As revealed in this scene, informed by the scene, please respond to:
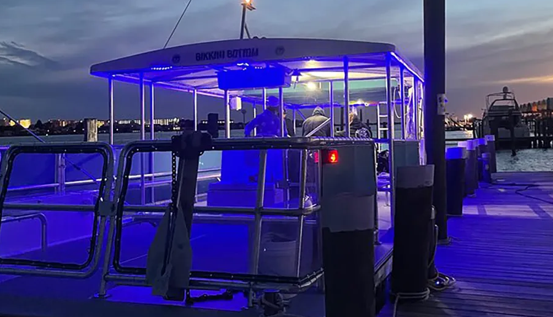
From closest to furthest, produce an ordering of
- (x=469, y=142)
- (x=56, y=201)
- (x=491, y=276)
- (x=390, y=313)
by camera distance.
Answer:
(x=390, y=313) → (x=491, y=276) → (x=56, y=201) → (x=469, y=142)

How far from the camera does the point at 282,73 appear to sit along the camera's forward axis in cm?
697

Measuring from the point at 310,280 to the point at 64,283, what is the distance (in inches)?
95.0

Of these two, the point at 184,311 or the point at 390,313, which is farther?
the point at 390,313

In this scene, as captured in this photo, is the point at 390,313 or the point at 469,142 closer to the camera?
the point at 390,313

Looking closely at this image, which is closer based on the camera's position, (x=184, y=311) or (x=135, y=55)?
(x=184, y=311)

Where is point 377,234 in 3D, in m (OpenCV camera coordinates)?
(1.00, 0.76, 5.28)

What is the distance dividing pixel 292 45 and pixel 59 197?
11.4 feet

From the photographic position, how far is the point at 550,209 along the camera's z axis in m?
9.94

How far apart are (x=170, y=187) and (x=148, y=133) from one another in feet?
3.64

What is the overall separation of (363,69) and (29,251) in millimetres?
4779

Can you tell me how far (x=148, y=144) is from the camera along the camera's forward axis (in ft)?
11.9

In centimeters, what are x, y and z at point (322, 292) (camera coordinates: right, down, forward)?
(34, 98, 387)

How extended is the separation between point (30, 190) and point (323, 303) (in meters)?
5.31

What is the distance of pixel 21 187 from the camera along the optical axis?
6243mm

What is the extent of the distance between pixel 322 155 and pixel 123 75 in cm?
437

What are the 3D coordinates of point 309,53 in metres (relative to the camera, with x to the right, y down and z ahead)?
(0.37, -1.18, 5.92)

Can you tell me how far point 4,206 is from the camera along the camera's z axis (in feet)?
12.6

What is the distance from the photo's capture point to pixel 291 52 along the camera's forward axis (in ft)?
19.8

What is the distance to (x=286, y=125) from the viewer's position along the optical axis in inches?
394

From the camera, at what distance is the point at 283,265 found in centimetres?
373

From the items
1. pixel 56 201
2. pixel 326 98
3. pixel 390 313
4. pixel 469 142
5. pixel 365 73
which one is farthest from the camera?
pixel 469 142

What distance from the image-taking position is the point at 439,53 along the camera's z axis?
648 centimetres
